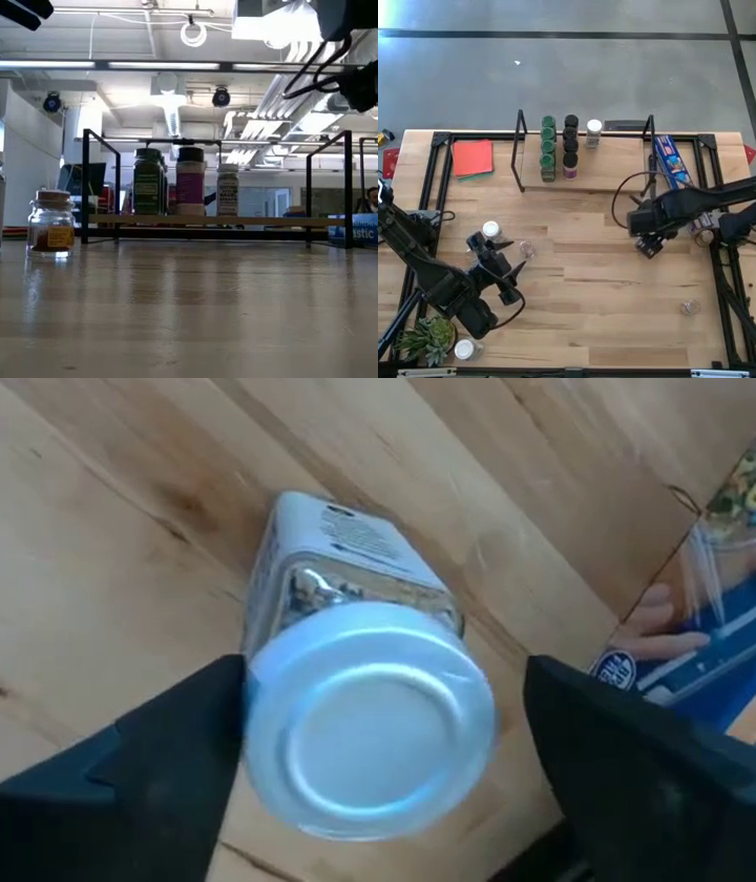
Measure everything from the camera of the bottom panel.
How far across, left or right, is the silvery lid at (370, 725) from the jaws (centimetres)?
0.5 cm left
How much distance separates the camera from the silvery lid at (370, 725) (centimetres)?
9.2 cm
